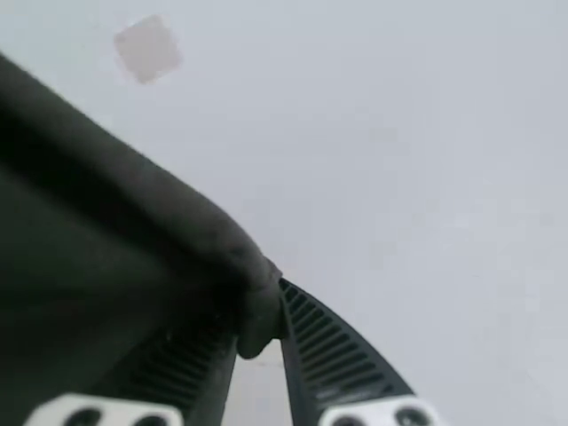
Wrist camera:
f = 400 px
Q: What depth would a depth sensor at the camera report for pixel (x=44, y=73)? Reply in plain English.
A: Somewhere near 19.0 in.
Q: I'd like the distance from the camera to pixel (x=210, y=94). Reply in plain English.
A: I'd say 18.7 in.
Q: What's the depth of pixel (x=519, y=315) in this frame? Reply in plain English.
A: 18.2 in.
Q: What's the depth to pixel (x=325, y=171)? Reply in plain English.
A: The camera is 18.5 in from pixel (x=325, y=171).
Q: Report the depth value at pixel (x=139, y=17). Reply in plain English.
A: The camera is 18.7 in from pixel (x=139, y=17).
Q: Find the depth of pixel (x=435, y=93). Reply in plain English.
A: Roughly 18.2 in from the viewpoint.
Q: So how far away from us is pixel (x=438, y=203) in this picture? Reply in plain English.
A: The camera is 18.3 in from pixel (x=438, y=203).
